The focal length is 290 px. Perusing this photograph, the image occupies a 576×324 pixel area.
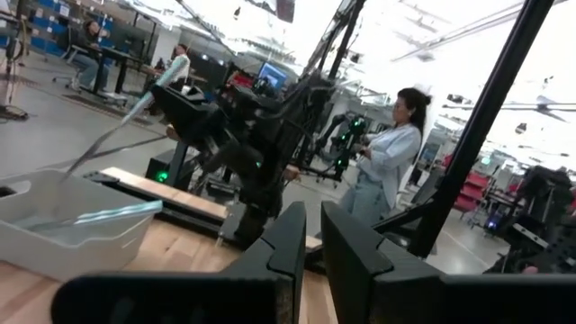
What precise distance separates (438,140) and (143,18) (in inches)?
196.87

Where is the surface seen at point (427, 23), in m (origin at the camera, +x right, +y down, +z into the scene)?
(1.750, -1.786, 3.666)

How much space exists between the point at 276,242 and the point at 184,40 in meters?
5.295

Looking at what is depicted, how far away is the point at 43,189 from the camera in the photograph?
47.2 cm

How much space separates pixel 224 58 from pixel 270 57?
74.8 cm

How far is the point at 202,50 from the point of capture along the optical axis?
466.5cm

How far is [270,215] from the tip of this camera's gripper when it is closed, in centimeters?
52.0

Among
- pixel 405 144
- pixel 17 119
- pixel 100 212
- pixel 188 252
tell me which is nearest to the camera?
pixel 100 212

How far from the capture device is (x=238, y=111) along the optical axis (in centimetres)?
42.1

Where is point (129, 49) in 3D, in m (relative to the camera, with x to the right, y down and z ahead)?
(-2.639, -1.883, 4.745)

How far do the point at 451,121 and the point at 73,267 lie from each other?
15.544 ft

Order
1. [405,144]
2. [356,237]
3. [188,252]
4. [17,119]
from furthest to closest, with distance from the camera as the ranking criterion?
1. [17,119]
2. [405,144]
3. [188,252]
4. [356,237]

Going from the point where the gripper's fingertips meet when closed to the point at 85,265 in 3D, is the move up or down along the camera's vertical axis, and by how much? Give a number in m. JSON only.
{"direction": "down", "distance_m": 0.109}

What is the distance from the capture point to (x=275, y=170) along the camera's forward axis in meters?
0.534

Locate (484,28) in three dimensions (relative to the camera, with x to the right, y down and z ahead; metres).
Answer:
(2.214, -1.551, 3.279)

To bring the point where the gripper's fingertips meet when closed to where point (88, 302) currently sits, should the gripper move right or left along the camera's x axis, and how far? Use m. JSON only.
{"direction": "left", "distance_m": 0.034}

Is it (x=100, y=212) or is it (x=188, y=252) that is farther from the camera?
(x=188, y=252)

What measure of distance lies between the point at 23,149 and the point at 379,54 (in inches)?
172.59

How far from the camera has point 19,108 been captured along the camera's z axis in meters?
3.517

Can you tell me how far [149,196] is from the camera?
0.670m

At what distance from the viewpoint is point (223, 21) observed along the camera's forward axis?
179.26 inches

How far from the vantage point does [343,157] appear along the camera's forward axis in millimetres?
1915

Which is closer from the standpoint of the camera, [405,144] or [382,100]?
[405,144]

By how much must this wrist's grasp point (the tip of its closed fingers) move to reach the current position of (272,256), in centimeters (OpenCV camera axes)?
(-1.4, 0.1, -4.6)

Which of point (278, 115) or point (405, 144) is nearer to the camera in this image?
point (278, 115)

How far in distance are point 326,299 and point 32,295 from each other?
0.441 meters

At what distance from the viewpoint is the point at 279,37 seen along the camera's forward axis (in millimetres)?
4472
